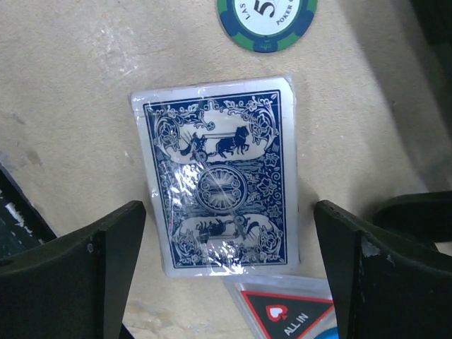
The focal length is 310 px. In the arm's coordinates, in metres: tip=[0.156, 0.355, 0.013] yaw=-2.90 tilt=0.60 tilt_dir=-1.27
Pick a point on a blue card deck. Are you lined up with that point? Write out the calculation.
Blue card deck: pixel (217, 128)
Going straight down, the gripper lands at: (229, 205)
Error right in the image ≈ -0.004 m
Error up in the image ≈ 0.040 m
Image right, in the arm's axes = (cos(yaw), sin(yaw)) = (cos(-2.90), sin(-2.90)) = (-0.971, -0.239)
Image up, in the arm's axes = (-sin(yaw), cos(yaw)) = (0.239, -0.971)
Move = error right × image right + error up × image up = -0.004 × (-0.971, -0.239) + 0.040 × (0.239, -0.971) = (0.013, -0.038) m
Goal = tip + move = (0.156, 0.355) + (0.013, -0.038) = (0.169, 0.317) m
Distance to move = √(0.013² + (-0.038)²) = 0.040 m
Lined up (within 0.02 m)? 0.040 ≥ 0.02, so no
